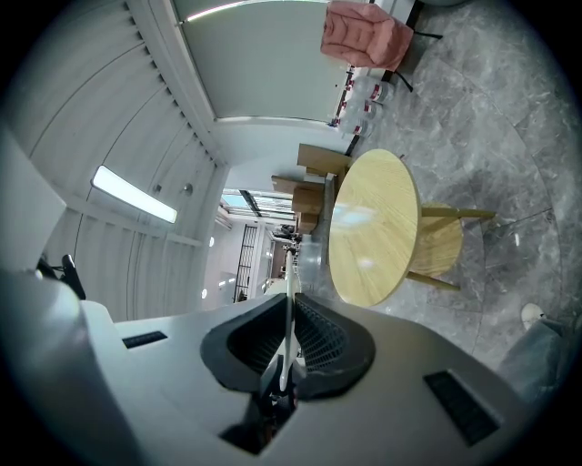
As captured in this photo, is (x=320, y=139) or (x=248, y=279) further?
(x=248, y=279)

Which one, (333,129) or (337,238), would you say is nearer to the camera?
(337,238)

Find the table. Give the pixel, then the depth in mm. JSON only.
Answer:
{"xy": [373, 228], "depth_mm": 368}

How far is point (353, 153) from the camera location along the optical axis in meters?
2.07

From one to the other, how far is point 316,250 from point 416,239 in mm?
2924

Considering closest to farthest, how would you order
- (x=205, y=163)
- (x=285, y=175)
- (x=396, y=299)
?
(x=396, y=299)
(x=205, y=163)
(x=285, y=175)

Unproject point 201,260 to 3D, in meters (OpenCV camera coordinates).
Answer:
(-1.670, 0.584, 2.279)

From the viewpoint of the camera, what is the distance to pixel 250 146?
230.7cm

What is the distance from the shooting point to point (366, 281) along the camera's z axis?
0.36m

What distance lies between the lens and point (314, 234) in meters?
3.58

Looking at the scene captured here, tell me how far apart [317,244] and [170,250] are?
275.1 centimetres

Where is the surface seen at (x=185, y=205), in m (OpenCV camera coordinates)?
(-1.785, -0.409, 1.976)

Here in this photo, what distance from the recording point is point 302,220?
331.2cm

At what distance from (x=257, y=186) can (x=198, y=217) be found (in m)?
1.84

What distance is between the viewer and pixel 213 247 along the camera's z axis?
21.818 ft

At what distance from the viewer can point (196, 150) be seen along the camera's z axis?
2007mm

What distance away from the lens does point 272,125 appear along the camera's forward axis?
1830mm

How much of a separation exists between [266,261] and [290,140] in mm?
6071
